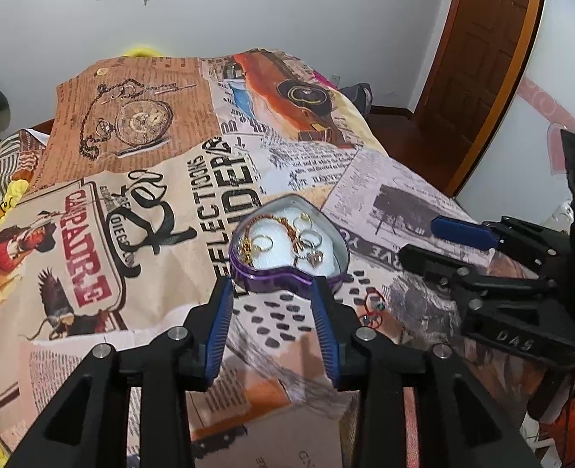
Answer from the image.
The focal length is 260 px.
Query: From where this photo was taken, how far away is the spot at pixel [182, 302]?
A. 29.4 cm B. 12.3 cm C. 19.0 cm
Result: C.
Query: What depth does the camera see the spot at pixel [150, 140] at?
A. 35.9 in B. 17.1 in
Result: B.
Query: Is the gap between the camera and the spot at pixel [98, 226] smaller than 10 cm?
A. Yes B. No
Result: B.
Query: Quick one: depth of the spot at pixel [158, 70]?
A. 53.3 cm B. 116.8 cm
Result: A.
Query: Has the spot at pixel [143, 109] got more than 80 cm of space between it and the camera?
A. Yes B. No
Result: B.
